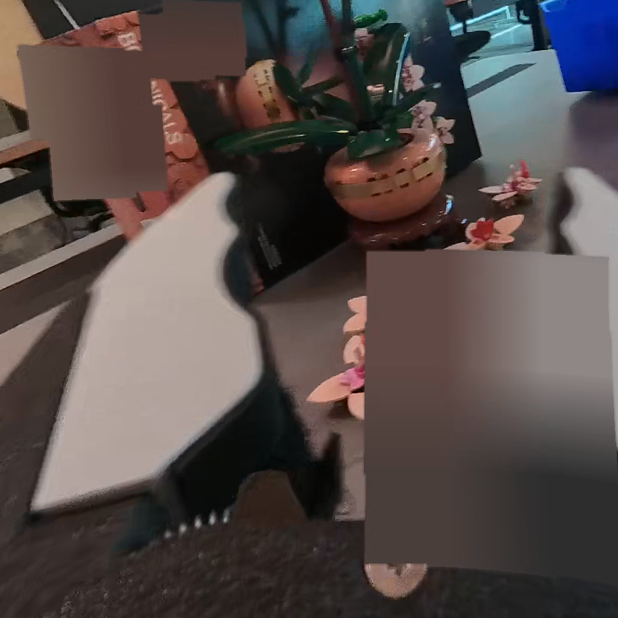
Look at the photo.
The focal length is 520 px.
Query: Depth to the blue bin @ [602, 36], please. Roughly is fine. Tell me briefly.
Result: Depth: 435 millimetres.
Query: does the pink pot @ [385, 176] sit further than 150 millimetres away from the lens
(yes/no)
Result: yes
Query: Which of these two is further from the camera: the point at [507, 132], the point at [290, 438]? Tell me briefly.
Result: It would be the point at [507, 132].
